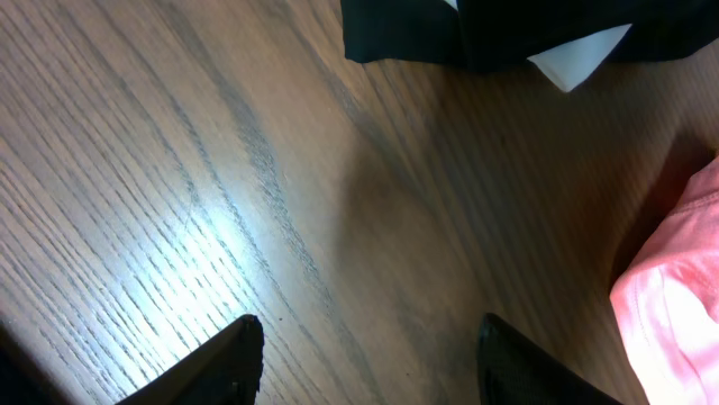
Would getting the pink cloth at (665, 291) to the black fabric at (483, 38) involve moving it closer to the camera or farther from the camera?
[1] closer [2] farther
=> 1
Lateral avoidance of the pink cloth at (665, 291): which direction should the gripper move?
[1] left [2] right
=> 1
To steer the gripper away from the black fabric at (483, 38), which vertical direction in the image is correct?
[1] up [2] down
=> 2
